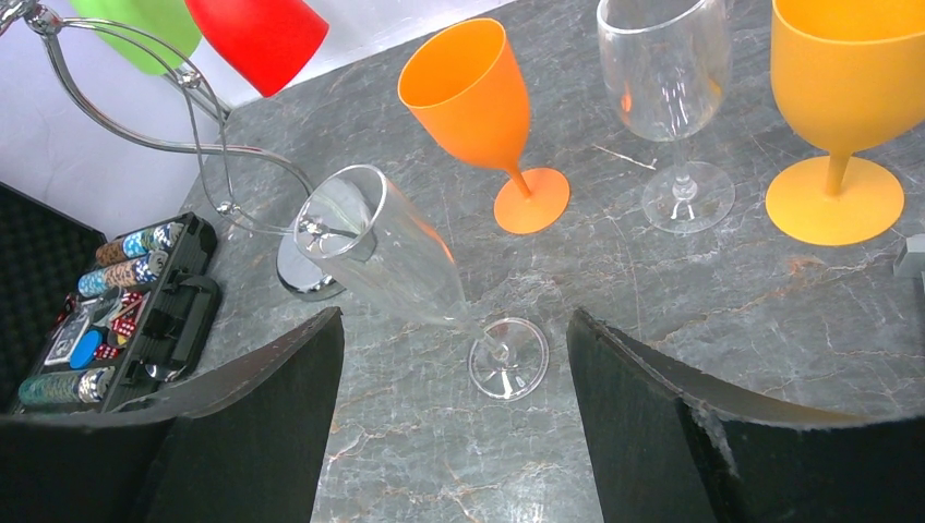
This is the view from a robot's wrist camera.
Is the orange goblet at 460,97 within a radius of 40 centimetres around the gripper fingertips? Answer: Yes
